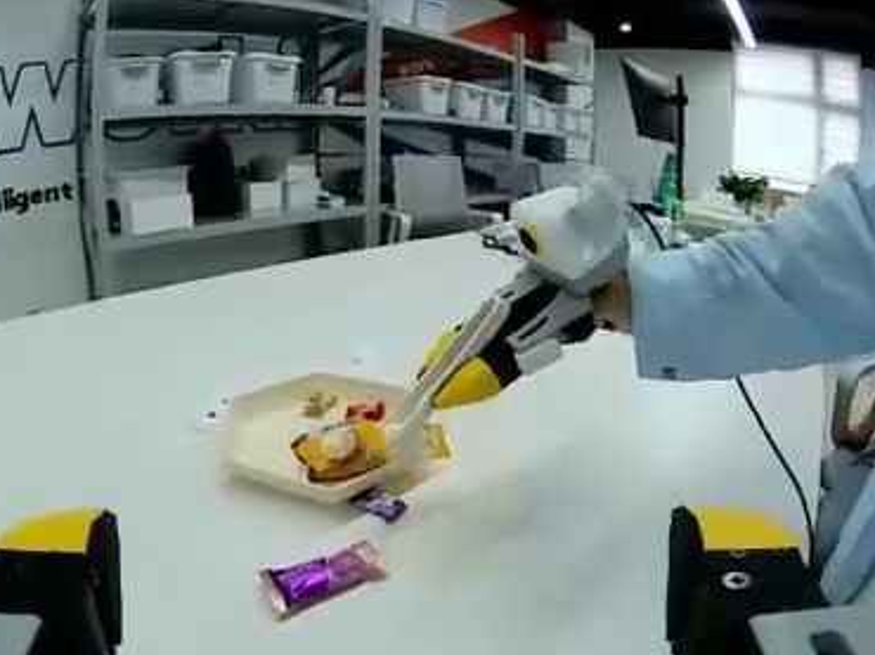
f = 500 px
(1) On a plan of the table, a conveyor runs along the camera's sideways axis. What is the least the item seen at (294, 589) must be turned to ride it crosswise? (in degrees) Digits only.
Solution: 58
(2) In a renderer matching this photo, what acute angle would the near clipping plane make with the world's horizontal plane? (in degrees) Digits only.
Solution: 69
